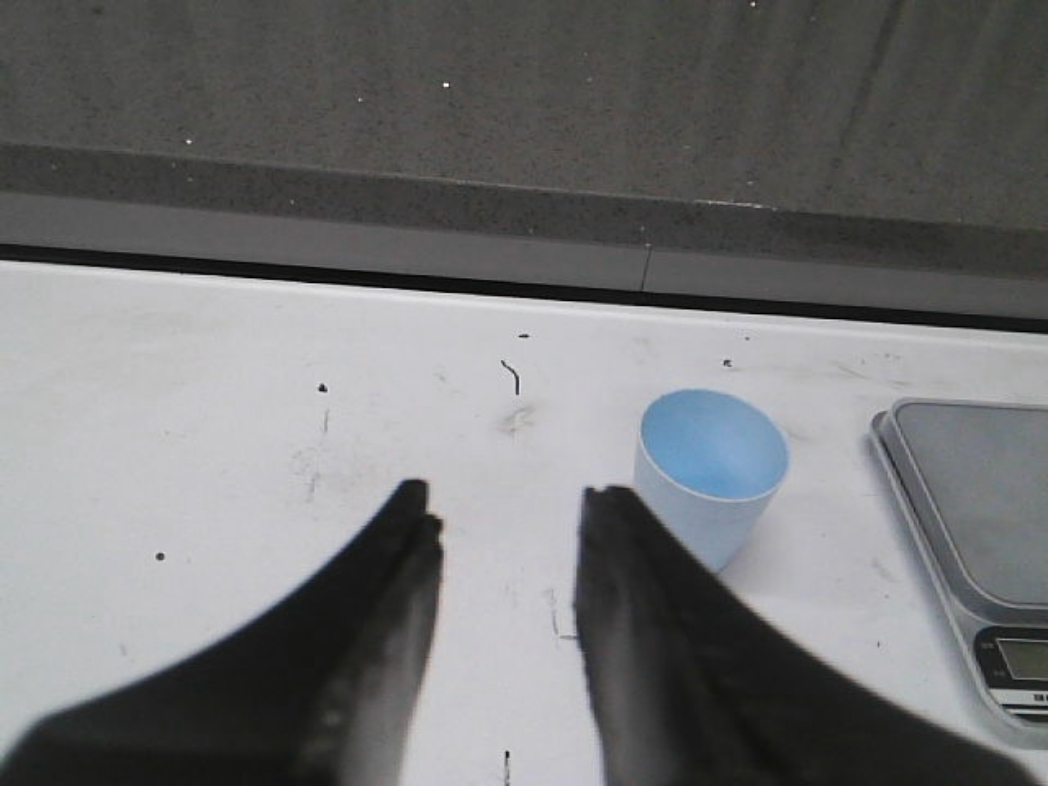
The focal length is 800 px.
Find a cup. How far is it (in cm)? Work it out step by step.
Position in the image: (711, 462)
Edge pixels: (641, 430), (764, 507)
Size in the image = sqrt((764 - 641)**2 + (507 - 430)**2) = 145 px
Actual size ~ 7.4 cm
Distance from the camera = focal length * actual size / size in the image = 800 * 7.4 / 145 = 40.8 cm
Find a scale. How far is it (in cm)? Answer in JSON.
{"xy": [966, 462], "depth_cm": 46.6}
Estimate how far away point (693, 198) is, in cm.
55.5
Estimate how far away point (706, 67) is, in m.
0.73
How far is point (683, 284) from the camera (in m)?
0.61
